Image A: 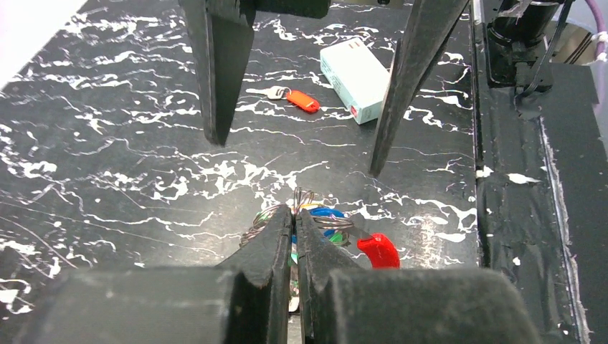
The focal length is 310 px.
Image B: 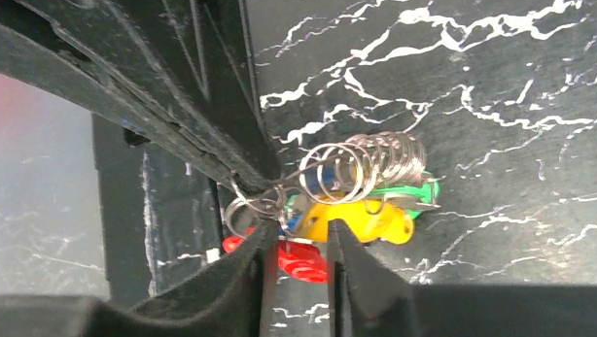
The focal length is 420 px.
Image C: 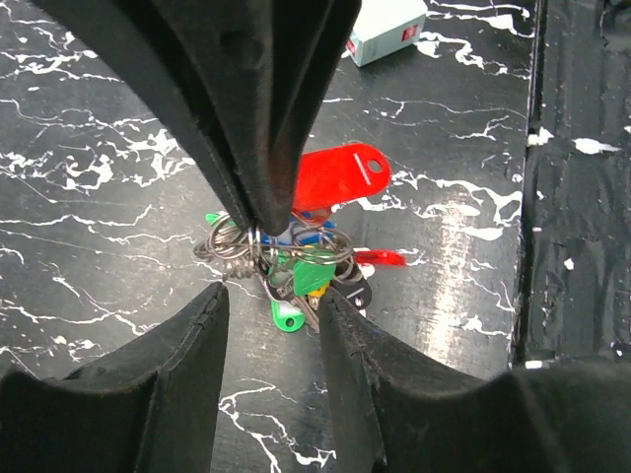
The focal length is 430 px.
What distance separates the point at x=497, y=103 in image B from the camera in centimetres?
approx. 27.0 centimeters
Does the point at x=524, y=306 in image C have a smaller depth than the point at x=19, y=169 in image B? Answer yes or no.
yes
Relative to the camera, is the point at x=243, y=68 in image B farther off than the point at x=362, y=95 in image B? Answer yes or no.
no
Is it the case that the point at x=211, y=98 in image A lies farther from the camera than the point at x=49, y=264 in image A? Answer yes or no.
no
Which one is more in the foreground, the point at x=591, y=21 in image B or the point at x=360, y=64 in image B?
the point at x=591, y=21 in image B
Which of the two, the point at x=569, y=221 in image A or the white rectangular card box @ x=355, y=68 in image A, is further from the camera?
the white rectangular card box @ x=355, y=68 in image A
